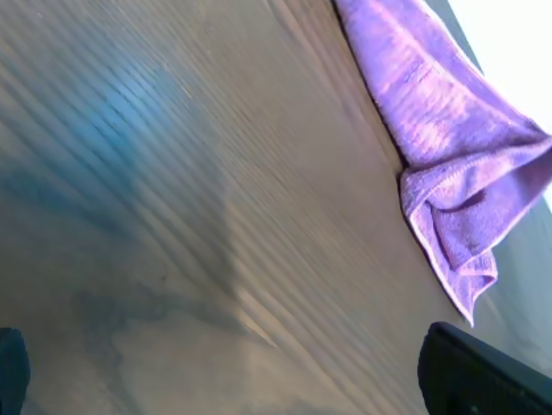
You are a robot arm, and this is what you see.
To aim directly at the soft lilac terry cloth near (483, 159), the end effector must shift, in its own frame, down.
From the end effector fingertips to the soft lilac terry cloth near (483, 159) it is 32.7 centimetres.
